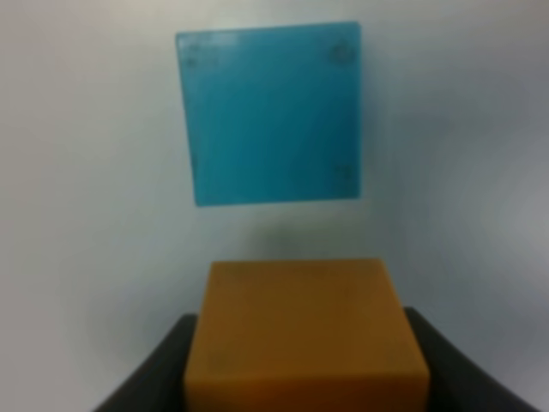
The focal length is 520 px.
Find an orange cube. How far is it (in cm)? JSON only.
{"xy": [304, 339], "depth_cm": 9.9}
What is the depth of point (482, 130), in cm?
16.5
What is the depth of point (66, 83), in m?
0.155
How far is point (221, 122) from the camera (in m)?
0.124
